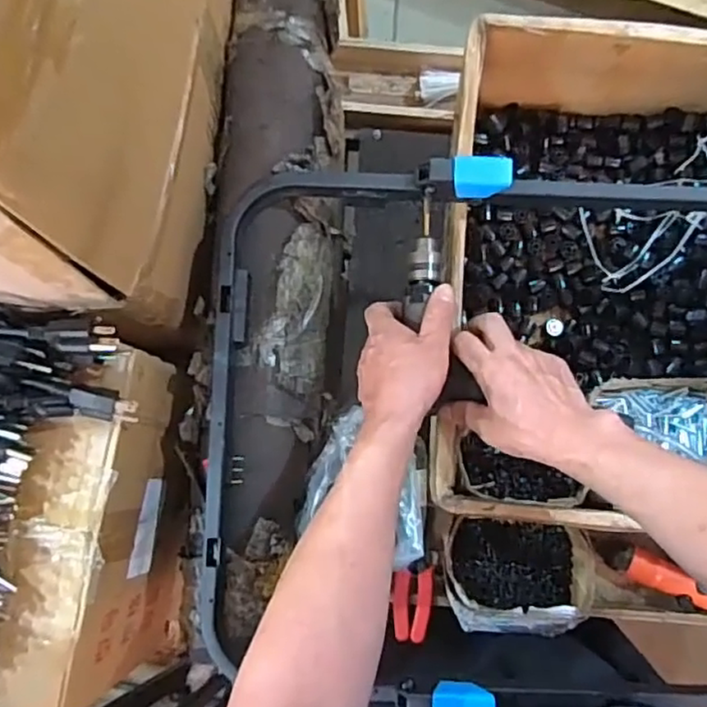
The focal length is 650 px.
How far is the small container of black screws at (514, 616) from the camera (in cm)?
78.6
